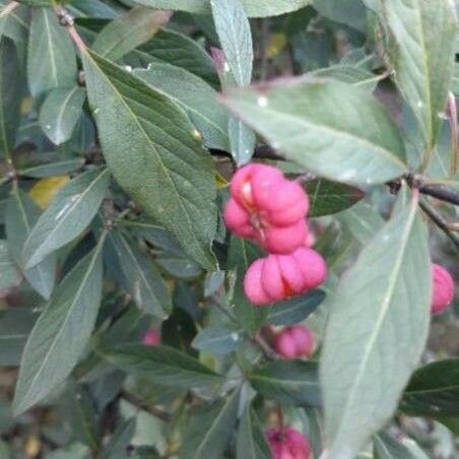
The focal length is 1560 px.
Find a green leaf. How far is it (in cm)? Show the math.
Pixel: (153, 155)
Endpoints: (88, 52), (212, 267)
Apparent size = √((212 − 88)² + (267 − 52)²) = 248 px
Actual size ≈ 4.6 cm
Distance from the camera = focal length × actual size / apparent size = 1560 × 4.6 / 248 = 28.9 cm
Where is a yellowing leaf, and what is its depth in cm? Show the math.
Pixel: (47, 190)
Endpoints: (34, 200), (68, 176)
Apparent size = √((68 − 34)² + (200 − 176)²) = 42 px
Actual size ≈ 1.0 cm
Distance from the camera = focal length × actual size / apparent size = 1560 × 1.0 / 42 = 37.1 cm
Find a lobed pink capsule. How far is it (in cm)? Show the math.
Pixel: (267, 208)
Endpoints: (237, 172), (299, 246)
Apparent size = √((299 − 237)² + (246 − 172)²) = 97 px
Actual size ≈ 1.6 cm
Distance from the camera = focal length × actual size / apparent size = 1560 × 1.6 / 97 = 25.7 cm
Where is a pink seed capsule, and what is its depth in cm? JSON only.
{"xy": [441, 288], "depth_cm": 28.7}
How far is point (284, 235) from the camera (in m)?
0.259
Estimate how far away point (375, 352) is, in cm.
23.9
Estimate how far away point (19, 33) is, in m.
0.319
